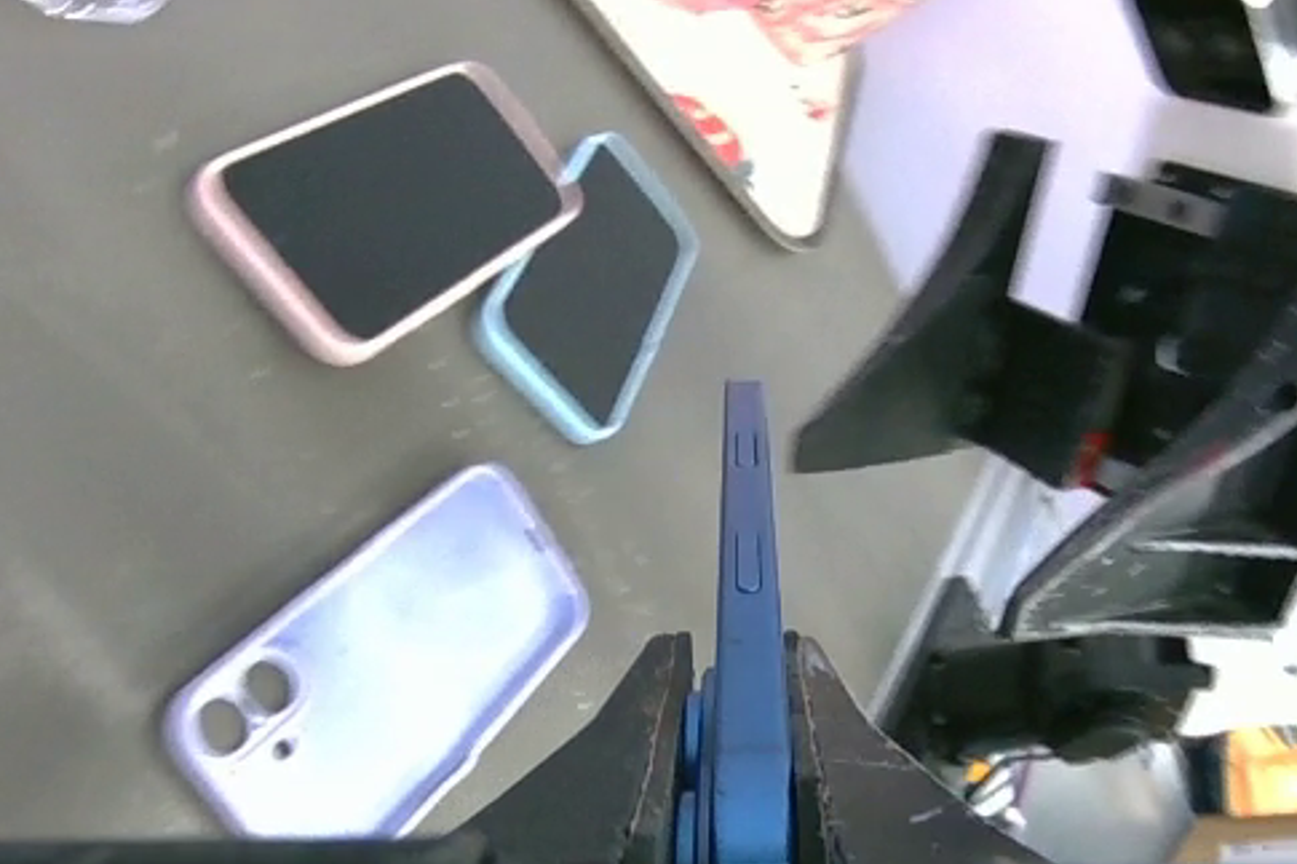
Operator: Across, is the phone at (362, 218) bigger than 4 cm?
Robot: yes
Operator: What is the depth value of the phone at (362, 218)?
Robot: around 359 mm
